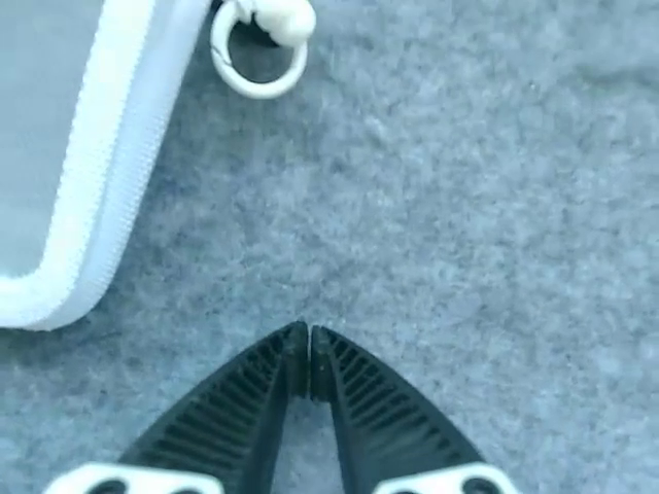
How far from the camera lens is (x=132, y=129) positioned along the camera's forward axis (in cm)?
10.2

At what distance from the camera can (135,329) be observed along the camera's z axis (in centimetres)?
12.7

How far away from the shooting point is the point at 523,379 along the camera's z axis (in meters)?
0.12

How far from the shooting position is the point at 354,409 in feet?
0.31

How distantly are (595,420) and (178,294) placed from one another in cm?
11.7

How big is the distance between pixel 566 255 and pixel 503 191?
25 mm

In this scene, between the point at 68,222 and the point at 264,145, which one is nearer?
the point at 68,222

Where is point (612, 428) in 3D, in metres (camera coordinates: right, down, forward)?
(0.072, 0.048, 0.124)

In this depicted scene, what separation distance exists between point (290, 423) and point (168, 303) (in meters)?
0.05

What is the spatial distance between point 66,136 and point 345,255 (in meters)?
0.08

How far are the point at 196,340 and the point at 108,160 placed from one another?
0.05m

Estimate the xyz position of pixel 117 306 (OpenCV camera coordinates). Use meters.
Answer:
(-0.061, 0.016, 0.127)

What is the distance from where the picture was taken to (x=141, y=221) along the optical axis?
5.09 inches

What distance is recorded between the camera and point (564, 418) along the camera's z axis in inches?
4.89

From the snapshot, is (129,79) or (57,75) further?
(57,75)

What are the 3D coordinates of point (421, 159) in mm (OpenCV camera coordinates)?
(23, -25, 131)

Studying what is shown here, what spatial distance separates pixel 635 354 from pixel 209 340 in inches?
4.54

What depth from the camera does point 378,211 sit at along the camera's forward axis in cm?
12.9

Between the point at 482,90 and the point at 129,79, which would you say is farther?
the point at 482,90

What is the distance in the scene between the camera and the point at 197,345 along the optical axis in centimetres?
12.6

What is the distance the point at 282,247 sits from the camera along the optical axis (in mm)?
129
